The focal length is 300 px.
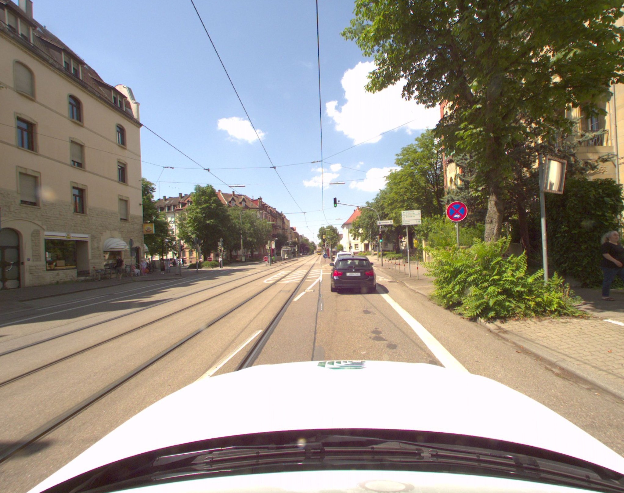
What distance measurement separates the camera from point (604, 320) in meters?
5.03

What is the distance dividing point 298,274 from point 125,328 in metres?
14.3

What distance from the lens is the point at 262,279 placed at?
1879cm

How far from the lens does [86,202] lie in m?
24.9

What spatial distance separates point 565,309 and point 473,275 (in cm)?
181

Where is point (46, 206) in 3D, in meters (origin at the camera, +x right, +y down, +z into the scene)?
(-17.53, -2.63, 21.53)

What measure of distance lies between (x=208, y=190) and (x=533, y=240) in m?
46.0

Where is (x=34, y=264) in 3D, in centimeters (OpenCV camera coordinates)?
(-1733, 111, 2038)

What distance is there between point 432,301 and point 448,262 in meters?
2.23

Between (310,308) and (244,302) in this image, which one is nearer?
(310,308)

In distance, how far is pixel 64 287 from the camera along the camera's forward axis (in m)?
20.0

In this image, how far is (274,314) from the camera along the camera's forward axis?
7596mm

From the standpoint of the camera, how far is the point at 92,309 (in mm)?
11052

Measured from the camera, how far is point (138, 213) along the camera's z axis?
3149cm

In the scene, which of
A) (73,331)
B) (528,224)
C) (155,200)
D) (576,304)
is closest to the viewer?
(576,304)

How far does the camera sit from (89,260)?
24.8 meters

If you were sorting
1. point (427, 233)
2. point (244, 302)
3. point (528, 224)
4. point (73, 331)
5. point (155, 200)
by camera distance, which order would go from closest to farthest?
1. point (73, 331)
2. point (244, 302)
3. point (528, 224)
4. point (427, 233)
5. point (155, 200)

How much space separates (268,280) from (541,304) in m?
14.3

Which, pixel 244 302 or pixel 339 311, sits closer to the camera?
pixel 339 311

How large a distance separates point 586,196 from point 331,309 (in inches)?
305

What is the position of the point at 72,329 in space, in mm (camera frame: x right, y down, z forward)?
(-5595, 1934, 7542)

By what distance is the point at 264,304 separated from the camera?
9152 millimetres
